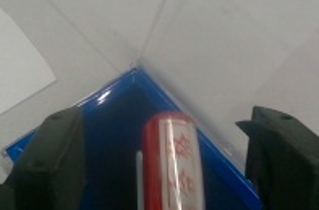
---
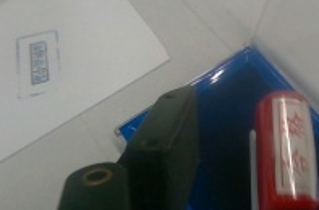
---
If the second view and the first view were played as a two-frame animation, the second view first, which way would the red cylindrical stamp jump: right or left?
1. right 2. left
2.
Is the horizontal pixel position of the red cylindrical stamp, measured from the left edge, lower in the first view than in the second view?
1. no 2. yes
2.
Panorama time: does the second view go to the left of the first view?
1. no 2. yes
2.
